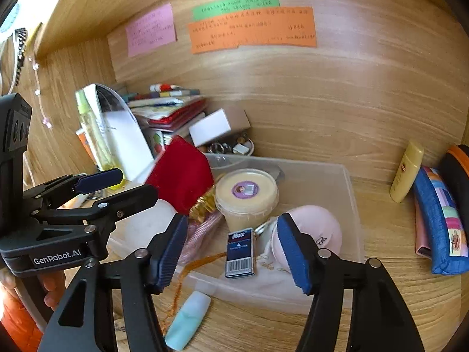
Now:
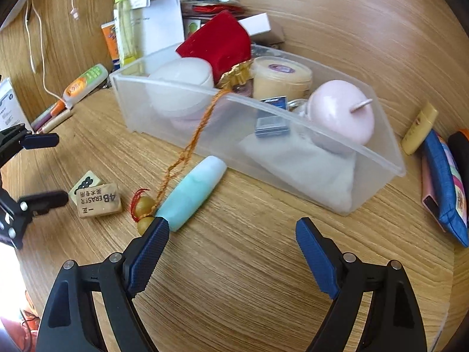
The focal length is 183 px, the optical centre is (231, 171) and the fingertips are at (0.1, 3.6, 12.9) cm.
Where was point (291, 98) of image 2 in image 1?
[257, 225]
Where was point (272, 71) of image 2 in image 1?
[235, 200]
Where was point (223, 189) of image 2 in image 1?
[211, 315]
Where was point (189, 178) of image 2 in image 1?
[182, 313]
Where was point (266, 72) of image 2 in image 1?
[229, 207]
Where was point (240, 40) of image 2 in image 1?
[198, 169]
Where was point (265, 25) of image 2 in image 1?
[225, 124]
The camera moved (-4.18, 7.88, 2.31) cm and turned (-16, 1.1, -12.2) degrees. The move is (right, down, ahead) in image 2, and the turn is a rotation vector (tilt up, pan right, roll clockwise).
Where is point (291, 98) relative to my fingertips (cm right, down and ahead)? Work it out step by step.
Match in image 1: (257, 225)
Lens distortion: too large to triangulate
Depth by eye ≈ 16.5 cm
Right of the camera ≈ 6.0 cm
Down from the camera ≈ -7.4 cm
Offset = (right, down, depth) - fingertips = (6.0, -7.4, 16.5) - (0.1, 3.6, 12.9) = (5.9, -11.0, 3.6) cm
Would the fingertips close on that exact spot? no
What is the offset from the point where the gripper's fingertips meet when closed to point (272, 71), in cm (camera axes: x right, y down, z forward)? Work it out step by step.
Match in image 1: (235, 200)
Lens distortion: too large to triangulate
Depth by eye ≈ 16.2 cm
Right of the camera ≈ 4.2 cm
Down from the camera ≈ -10.2 cm
Offset = (right, down, depth) - fingertips = (4.2, -10.2, 16.2) - (0.1, 3.6, 12.9) = (4.1, -13.8, 3.3) cm
Would the fingertips close on that exact spot? no
